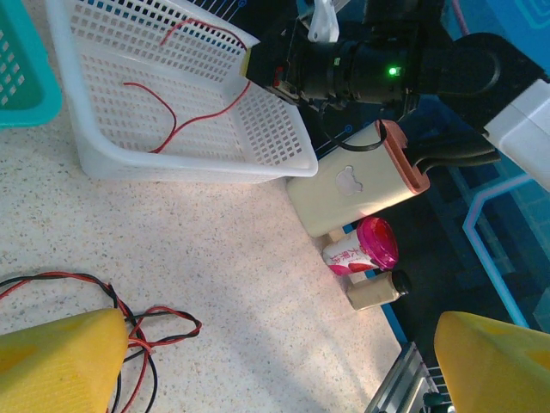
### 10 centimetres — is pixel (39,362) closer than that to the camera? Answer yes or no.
yes

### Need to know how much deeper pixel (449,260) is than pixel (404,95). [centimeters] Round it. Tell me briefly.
My estimate is 37 centimetres.

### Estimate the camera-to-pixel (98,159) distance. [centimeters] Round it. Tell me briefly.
Maybe 31 centimetres.

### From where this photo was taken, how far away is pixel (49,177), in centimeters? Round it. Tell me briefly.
I'd say 33 centimetres.

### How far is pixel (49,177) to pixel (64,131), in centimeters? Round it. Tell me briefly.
I get 6 centimetres.

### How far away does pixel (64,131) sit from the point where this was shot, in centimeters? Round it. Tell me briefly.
That's 36 centimetres.

